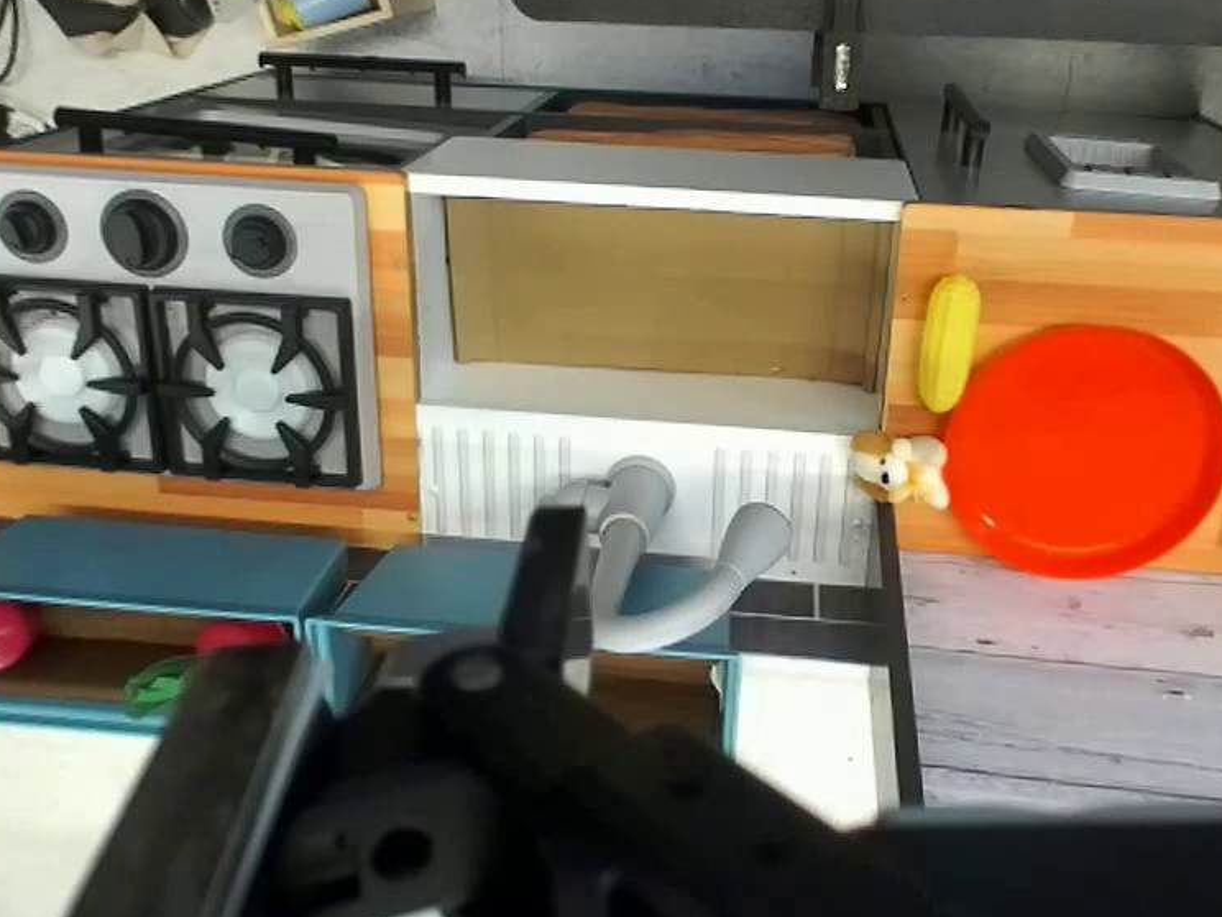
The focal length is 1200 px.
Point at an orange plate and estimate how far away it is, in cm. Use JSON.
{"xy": [1091, 437], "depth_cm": 78.9}
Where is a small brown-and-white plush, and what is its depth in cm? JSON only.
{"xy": [894, 462], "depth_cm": 80.1}
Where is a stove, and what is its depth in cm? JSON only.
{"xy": [165, 293], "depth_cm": 85.4}
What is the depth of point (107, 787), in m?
1.780
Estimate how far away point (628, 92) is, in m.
1.416
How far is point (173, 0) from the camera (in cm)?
135.7
